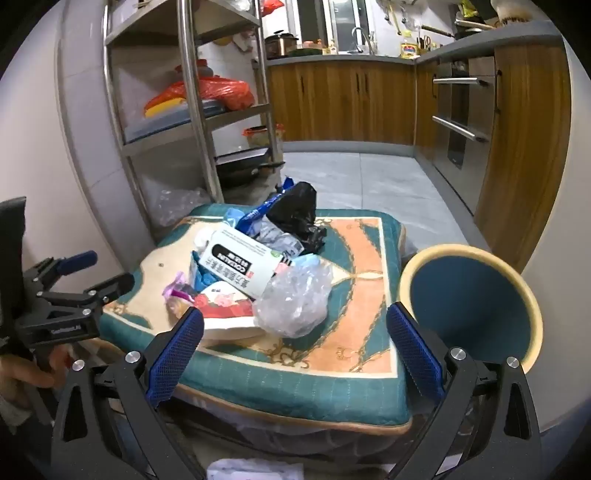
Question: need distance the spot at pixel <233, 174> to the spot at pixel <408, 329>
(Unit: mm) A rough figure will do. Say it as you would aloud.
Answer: nine hundred seventy-eight millimetres

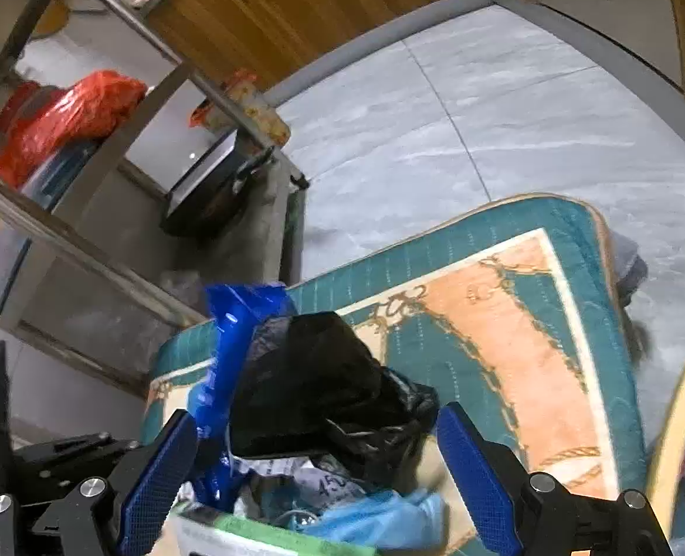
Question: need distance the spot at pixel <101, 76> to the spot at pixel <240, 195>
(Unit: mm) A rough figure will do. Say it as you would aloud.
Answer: four hundred sixty-three millimetres

